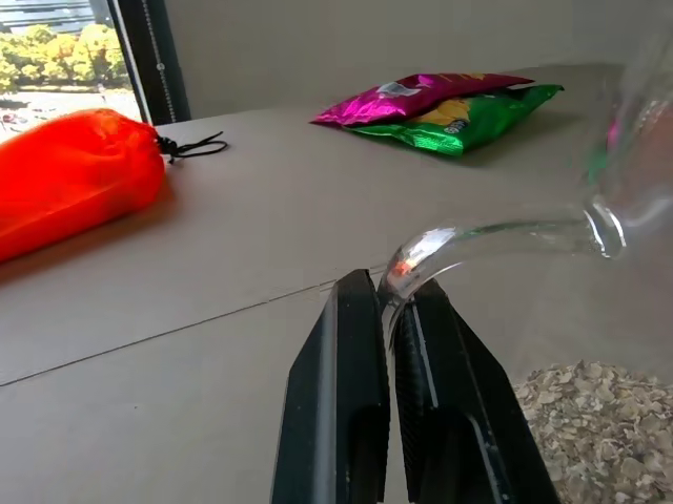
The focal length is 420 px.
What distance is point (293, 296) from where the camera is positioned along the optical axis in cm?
21.0

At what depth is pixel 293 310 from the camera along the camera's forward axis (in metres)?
0.200

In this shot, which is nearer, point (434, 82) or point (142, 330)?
point (142, 330)

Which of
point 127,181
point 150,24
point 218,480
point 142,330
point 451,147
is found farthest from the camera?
point 150,24

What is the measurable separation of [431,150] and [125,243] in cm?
25.9

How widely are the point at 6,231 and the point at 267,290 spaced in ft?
0.507

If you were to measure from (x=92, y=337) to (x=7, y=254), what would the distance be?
0.103 m

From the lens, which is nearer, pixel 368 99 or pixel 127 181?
pixel 127 181

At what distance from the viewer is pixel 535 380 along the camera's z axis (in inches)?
6.09

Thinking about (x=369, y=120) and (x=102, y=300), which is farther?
(x=369, y=120)

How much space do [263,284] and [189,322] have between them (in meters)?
0.042

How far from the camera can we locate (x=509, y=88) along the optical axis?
1.431 feet

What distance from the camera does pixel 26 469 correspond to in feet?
0.454

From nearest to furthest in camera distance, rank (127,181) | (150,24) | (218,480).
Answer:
(218,480) → (127,181) → (150,24)

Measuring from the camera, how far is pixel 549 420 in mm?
141

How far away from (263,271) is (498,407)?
0.182 m

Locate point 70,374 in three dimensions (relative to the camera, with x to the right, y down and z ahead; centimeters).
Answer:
(-11.4, 5.2, 17.5)

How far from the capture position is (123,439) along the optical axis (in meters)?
0.146

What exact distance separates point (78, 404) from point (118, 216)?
0.160 m

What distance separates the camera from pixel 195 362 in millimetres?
176

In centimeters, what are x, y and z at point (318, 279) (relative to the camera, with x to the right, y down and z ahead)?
(-1.0, 1.4, 21.9)

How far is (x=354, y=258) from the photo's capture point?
0.234 m

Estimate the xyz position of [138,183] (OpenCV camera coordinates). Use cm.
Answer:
(-13.1, -4.6, 27.1)
